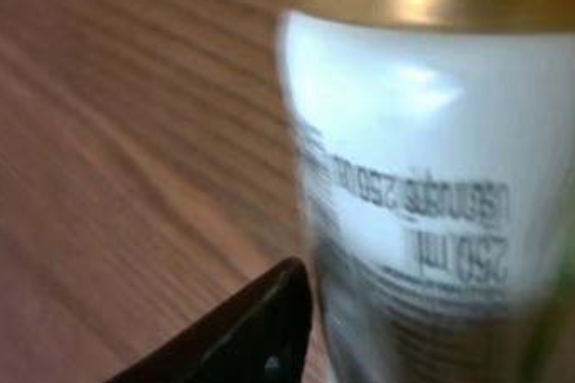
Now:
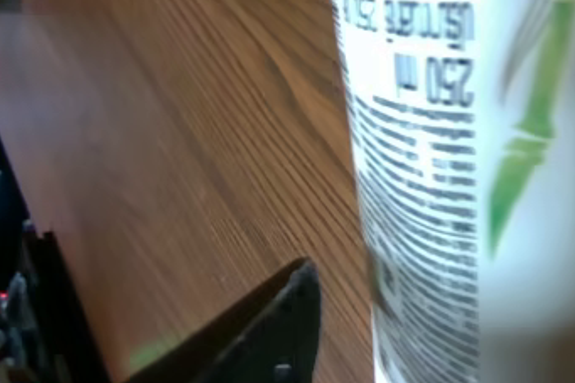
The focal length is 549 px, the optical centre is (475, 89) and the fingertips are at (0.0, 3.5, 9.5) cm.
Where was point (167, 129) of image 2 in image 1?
out of view
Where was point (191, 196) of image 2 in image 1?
[18, 312]
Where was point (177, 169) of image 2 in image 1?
out of view
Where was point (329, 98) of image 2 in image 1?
[205, 192]
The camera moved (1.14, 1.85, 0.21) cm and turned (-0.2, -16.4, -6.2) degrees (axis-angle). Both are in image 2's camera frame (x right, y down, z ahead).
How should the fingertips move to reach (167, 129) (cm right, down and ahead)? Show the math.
Match in image 1: out of view, so can't triangulate
Depth by eye ~ 24.6 cm
Right of the camera = (x - centre x) * depth / focal length = (167 - 475) * 24.6 / 549 = -13.8 cm
Down from the camera = (y - centre y) * depth / focal length = (129 - 89) * 24.6 / 549 = 1.8 cm
From the fingertips = (right, down, depth) - fingertips = (-13.8, 1.8, 24.6) - (0.0, 3.5, 9.5) = (-13.8, -1.7, 15.1) cm
Is that point where the fingertips would close? no
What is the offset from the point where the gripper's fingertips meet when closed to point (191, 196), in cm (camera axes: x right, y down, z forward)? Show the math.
Match in image 1: (18, 312)
Lens distortion: small
With the camera's turn undone = (18, 312) rotated by (0.2, 16.4, 6.2) degrees = (221, 238)
Shift in y = 238 - 196 = 42 px
Pixels from centre = 238 - 89 = 149 px
Depth = (focal length * move down - pixels from centre * move ahead) / shift = (549 * 1.85 - 149 * 0.21) / 42 = (1015.65 - 31.29) / 42 = 984.36 / 42 = 23.4 cm
Right of the camera = (x - centre x) * depth / focal length = (191 - 475) * 23.4 / 549 = -12.1 cm
Down from the camera = (y - centre y) * depth / focal length = (196 - 89) * 23.4 / 549 = 4.6 cm
From the fingertips = (right, down, depth) - fingertips = (-12.1, 4.6, 23.4) - (0.0, 3.5, 9.5) = (-12.1, 1.1, 13.9) cm
Is that point where the fingertips would close? no
